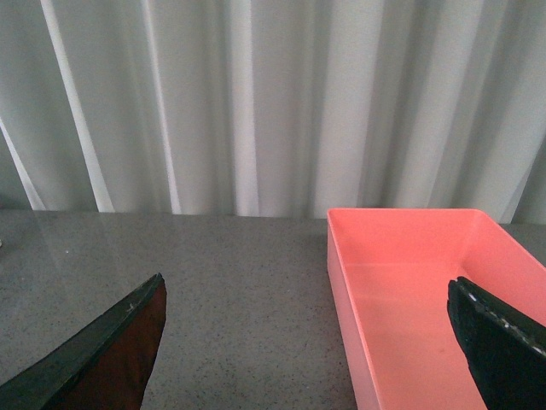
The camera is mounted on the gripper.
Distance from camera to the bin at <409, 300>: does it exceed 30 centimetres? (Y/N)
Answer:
Y
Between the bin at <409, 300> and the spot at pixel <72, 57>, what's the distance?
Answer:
65.8 centimetres
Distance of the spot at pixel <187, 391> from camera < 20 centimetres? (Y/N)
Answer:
N
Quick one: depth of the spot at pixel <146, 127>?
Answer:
68.3 centimetres
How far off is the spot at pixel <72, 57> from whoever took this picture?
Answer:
55.7 centimetres
